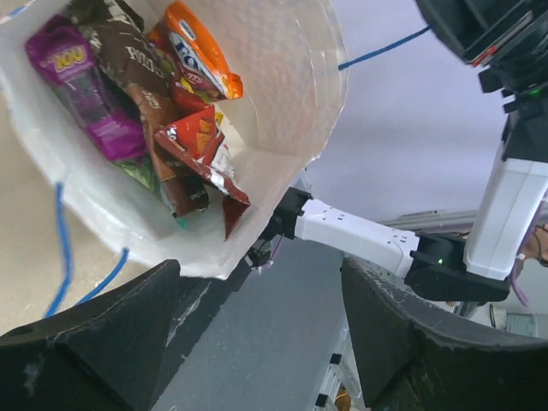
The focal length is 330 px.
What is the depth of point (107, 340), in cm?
8.3
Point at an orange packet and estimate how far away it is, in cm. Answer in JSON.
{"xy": [210, 79], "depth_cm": 40.7}
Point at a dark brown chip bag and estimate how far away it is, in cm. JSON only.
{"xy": [126, 57], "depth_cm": 32.8}
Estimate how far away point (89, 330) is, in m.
0.075
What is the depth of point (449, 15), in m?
0.255
